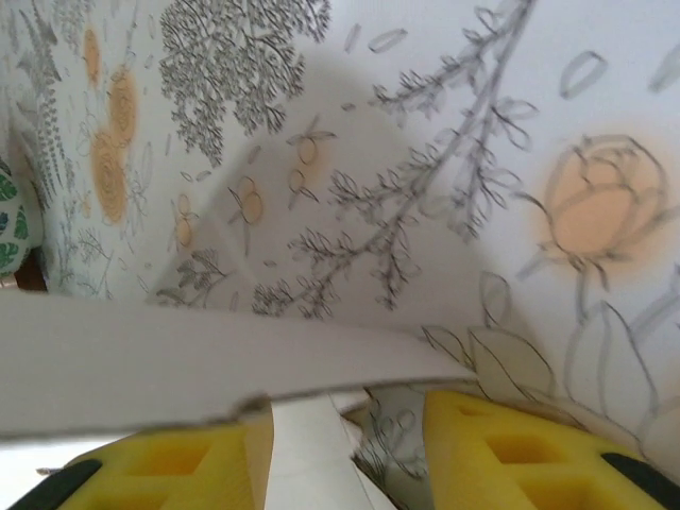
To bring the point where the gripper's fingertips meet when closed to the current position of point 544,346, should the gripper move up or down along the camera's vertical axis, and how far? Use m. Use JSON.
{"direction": "up", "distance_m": 0.019}

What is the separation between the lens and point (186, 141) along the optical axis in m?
0.15

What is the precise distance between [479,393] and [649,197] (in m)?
0.05

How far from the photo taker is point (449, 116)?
0.08 metres

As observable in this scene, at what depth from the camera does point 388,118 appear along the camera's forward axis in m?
0.09

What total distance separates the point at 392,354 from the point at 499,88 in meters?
0.06

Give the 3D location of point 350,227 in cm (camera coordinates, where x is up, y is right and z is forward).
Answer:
(0.7, 0.2, 10.2)

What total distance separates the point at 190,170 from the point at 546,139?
0.395ft

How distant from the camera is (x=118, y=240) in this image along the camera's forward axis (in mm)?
211

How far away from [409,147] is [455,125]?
0.036 feet

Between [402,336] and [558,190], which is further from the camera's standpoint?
[402,336]

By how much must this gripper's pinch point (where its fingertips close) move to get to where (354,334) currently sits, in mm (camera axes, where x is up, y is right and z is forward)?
(17, 1, 5)

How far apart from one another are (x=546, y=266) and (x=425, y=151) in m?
0.03

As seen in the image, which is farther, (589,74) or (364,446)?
(364,446)

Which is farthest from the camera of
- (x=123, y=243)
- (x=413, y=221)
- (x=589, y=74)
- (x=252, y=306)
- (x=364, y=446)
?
(x=123, y=243)

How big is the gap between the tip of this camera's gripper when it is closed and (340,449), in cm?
3.2

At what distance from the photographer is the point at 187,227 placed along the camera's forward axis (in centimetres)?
15.8

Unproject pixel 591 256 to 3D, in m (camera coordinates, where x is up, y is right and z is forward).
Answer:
(0.000, 0.040, 0.067)

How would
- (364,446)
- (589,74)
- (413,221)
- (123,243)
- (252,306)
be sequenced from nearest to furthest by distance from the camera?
(589,74) < (413,221) < (364,446) < (252,306) < (123,243)

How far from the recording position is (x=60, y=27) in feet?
0.71

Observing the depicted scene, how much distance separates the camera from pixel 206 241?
15.0cm

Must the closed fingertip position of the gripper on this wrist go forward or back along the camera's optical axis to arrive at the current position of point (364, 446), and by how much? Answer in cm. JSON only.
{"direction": "forward", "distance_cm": 1.9}

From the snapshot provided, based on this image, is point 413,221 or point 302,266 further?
point 302,266

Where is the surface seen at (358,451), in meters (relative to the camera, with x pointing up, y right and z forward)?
(-0.054, 0.004, 0.114)

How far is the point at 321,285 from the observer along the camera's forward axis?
11.2cm

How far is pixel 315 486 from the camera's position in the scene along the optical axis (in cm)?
12.8
